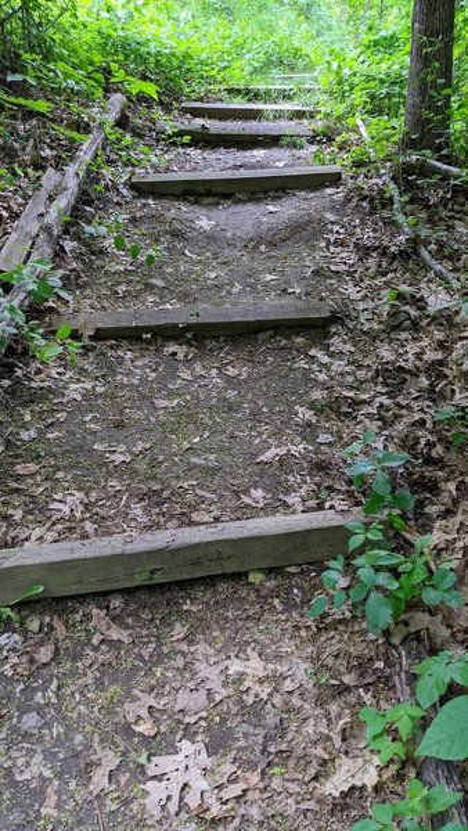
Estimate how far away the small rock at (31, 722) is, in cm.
245.1
